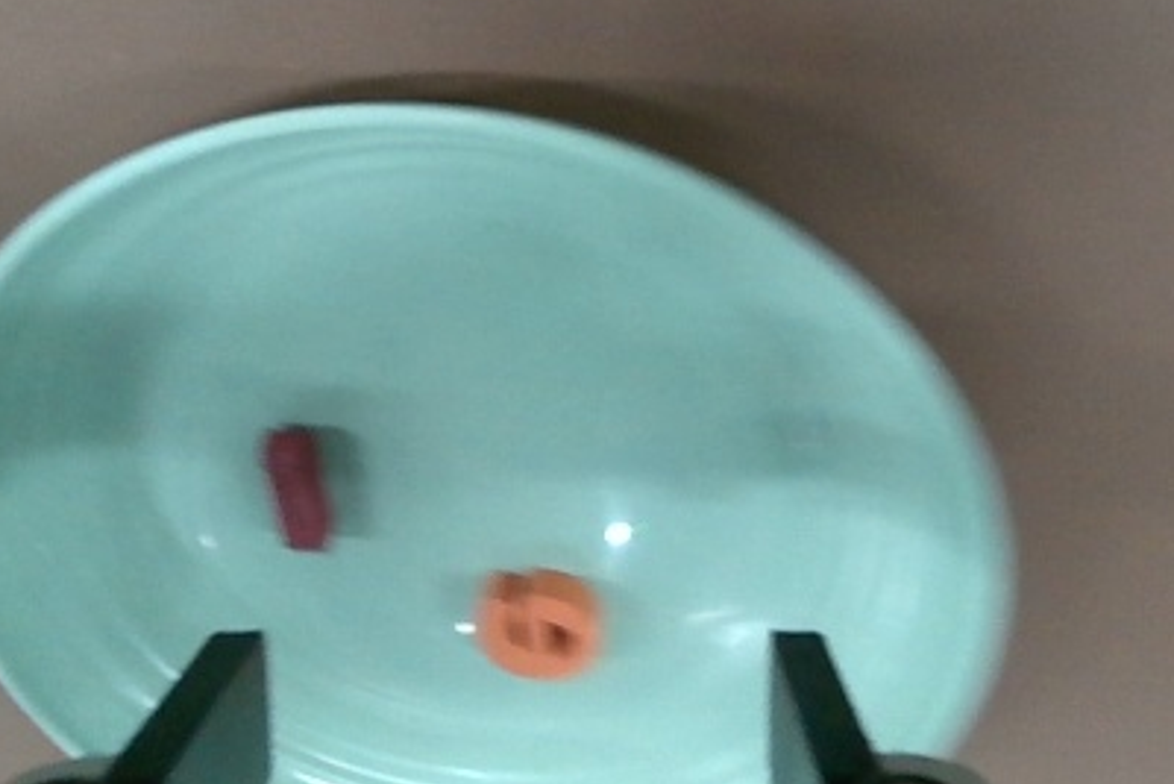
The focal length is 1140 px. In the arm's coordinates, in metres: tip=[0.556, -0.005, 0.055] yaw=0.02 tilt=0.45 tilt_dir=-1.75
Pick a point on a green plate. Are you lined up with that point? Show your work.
Green plate: pixel (570, 359)
Going straight down, the gripper lands at: (561, 428)
Error right in the image ≈ 0.002 m
Error up in the image ≈ 0.015 m
Image right, in the arm's axes = (cos(yaw), sin(yaw)) = (cos(0.02), sin(0.02)) = (1.000, 0.020)
Image up, in the arm's axes = (-sin(yaw), cos(yaw)) = (-0.020, 1.000)
Move = error right · image right + error up · image up = 0.002 · (1.000, 0.020) + 0.015 · (-0.020, 1.000) = (0.002, 0.015) m
New position = tip + move = (0.556, -0.005) + (0.002, 0.015) = (0.558, 0.010) m
Distance to move = √(0.002² + 0.015²) = 0.015 m
Lined up (within 0.02 m)? 0.015 < 0.02, so yes
